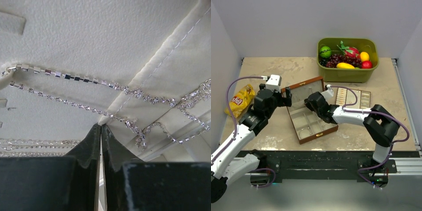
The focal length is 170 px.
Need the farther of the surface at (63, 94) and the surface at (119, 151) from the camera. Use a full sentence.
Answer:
When the surface at (63, 94) and the surface at (119, 151) are compared by camera distance, the farther is the surface at (63, 94).
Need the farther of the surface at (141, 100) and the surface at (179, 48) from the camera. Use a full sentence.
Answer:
When the surface at (141, 100) and the surface at (179, 48) are compared by camera distance, the farther is the surface at (141, 100).
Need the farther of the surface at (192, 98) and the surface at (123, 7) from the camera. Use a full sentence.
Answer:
When the surface at (192, 98) and the surface at (123, 7) are compared by camera distance, the farther is the surface at (192, 98).
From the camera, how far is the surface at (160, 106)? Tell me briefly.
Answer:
The surface at (160, 106) is at a depth of 13 cm.
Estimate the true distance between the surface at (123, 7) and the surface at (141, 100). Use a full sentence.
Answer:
In the real scene, the surface at (123, 7) and the surface at (141, 100) are separated by 6 cm, point to point.
